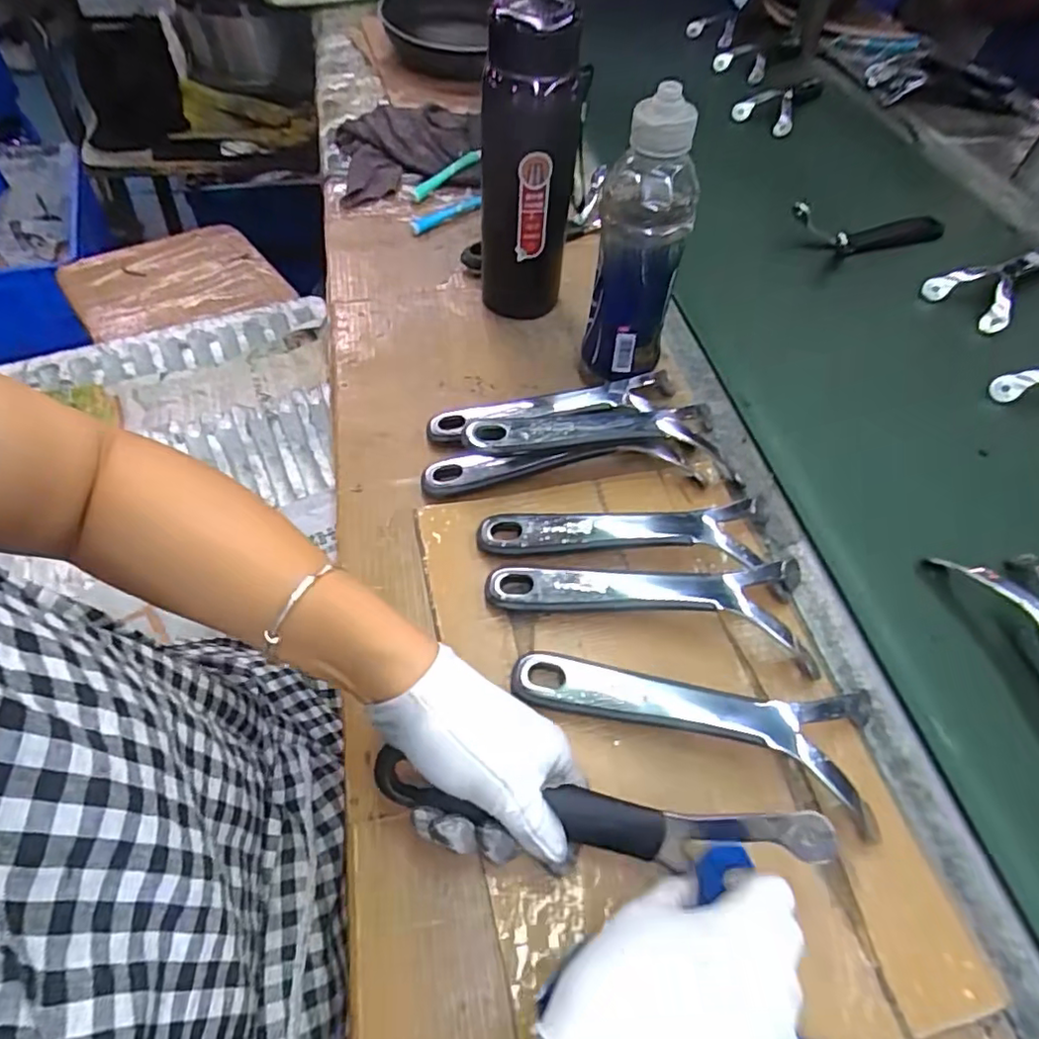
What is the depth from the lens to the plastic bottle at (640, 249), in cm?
47.8
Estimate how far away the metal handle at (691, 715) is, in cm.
37.4
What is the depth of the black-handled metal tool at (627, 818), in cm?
31.8
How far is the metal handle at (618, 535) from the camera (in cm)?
44.5
